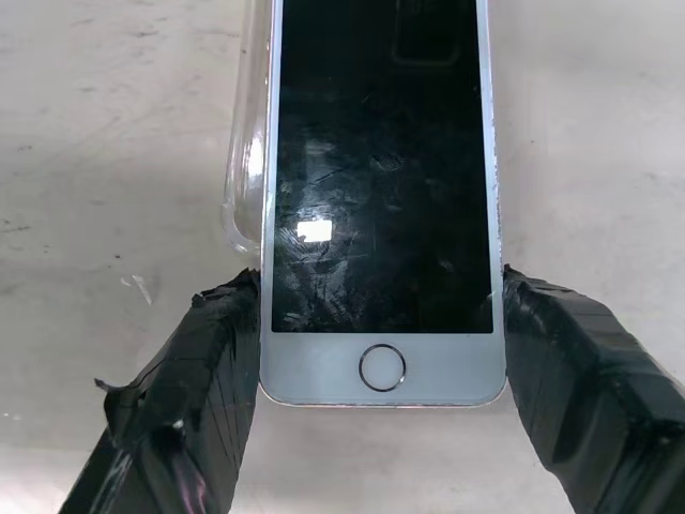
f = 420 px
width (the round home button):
0.010 m
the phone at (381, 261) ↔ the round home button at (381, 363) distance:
0.022 m
